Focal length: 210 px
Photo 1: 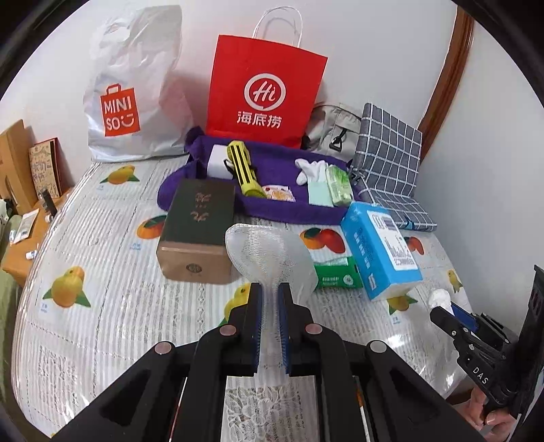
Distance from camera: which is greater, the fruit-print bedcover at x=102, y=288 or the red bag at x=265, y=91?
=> red bag
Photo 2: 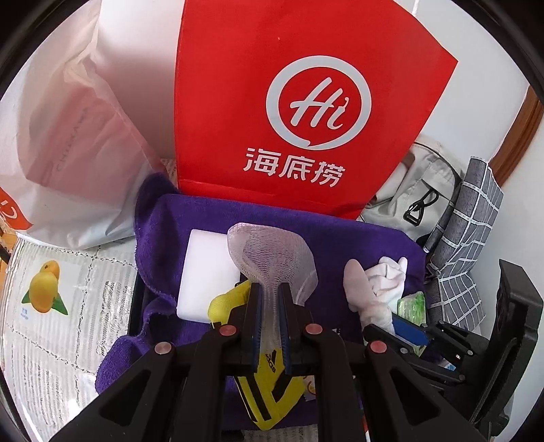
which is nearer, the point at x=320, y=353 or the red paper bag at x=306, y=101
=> point at x=320, y=353
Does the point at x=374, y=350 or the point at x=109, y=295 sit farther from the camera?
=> point at x=109, y=295
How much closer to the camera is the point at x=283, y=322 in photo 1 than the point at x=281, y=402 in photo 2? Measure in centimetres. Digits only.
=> 2.3
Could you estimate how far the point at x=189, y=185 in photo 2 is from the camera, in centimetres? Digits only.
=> 20.0
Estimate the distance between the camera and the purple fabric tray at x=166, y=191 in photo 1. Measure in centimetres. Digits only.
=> 27.7
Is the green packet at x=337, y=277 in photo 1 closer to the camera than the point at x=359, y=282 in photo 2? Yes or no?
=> No.
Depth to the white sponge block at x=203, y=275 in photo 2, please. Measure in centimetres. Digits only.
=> 16.0
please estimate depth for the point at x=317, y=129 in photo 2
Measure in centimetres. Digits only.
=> 15.2
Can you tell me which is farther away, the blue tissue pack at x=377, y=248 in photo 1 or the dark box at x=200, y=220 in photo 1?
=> blue tissue pack
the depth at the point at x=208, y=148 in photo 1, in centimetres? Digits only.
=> 40.7
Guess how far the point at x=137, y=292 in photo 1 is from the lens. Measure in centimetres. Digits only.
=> 20.5
